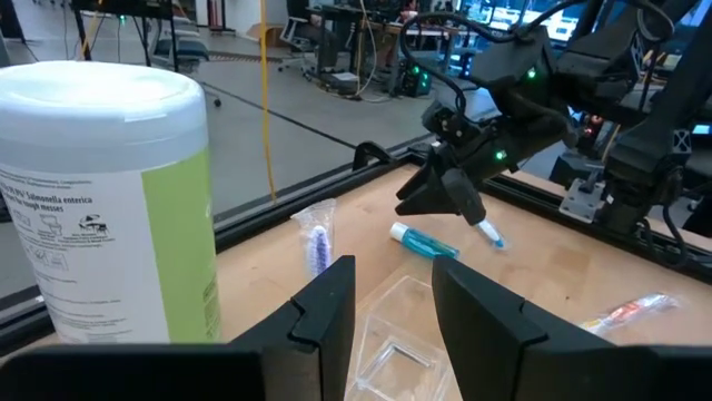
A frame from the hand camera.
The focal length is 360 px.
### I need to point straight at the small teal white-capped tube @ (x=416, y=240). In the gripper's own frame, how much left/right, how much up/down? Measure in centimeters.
Right: 6.2 centimeters, down: 14.3 centimeters.

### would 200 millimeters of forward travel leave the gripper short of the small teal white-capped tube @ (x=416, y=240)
Yes.

